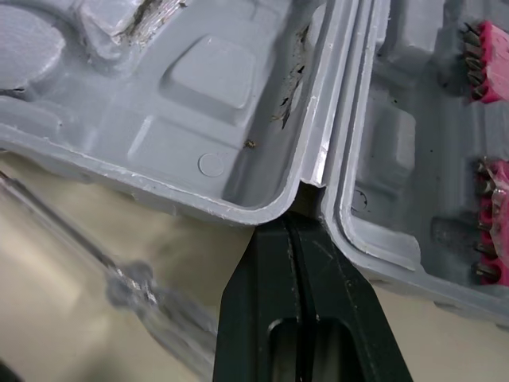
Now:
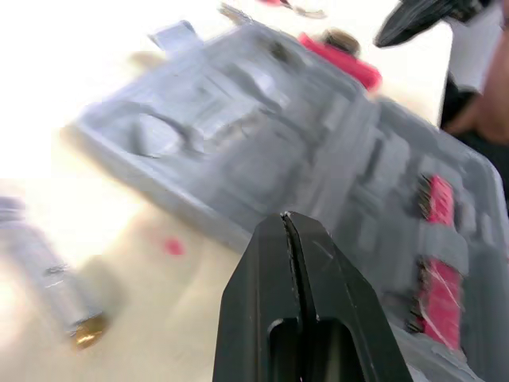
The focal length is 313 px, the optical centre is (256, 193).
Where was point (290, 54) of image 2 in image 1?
out of view
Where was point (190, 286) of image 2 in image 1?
hidden
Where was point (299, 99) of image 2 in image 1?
out of view
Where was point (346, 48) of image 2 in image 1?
out of view
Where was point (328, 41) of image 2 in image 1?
out of view
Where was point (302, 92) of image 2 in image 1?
out of view
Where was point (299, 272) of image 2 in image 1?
on the gripper
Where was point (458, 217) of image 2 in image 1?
out of view
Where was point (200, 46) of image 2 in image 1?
out of view
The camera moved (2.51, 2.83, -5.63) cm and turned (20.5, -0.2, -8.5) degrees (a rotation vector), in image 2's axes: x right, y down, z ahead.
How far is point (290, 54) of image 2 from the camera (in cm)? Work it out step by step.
Same point in image 1: out of view, so can't triangulate
Depth ≈ 26.6 cm
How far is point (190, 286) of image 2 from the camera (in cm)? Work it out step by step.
Same point in image 1: hidden, so can't triangulate
Depth ≈ 14.6 cm
